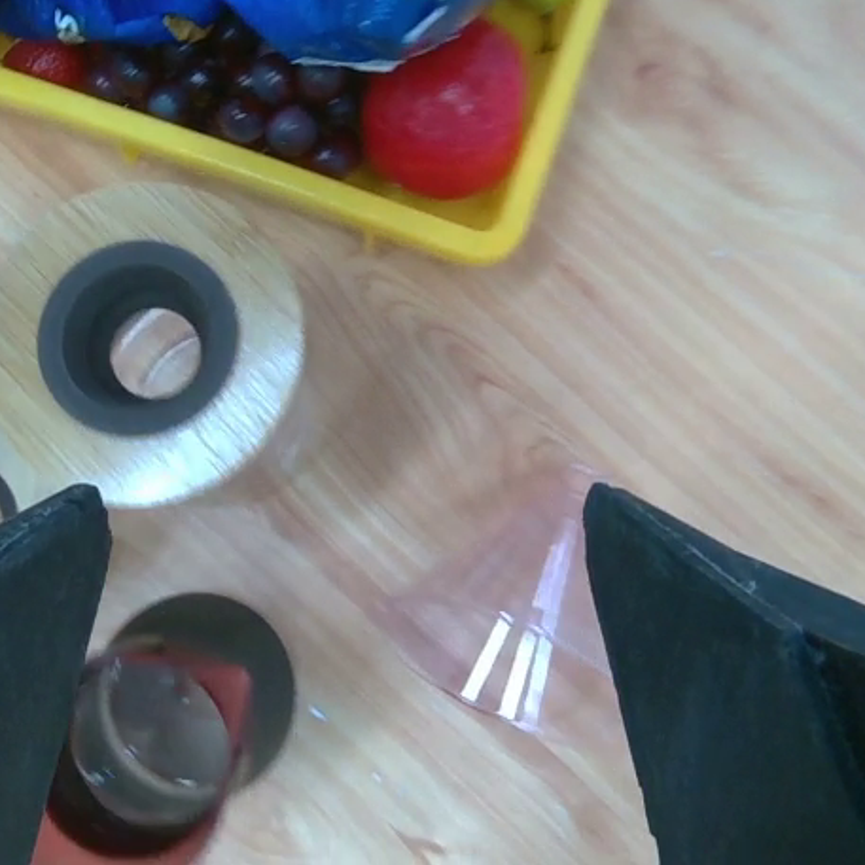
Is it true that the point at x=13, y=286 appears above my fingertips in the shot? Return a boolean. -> True.
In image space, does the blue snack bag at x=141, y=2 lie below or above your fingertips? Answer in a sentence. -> In the photo, the blue snack bag at x=141, y=2 is above the fingertips.
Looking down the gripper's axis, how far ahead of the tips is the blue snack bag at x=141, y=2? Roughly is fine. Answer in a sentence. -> For the fingertips to be even with the blue snack bag at x=141, y=2, the arm must advance 10 inches.
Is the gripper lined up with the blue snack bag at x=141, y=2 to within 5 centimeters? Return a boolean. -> false
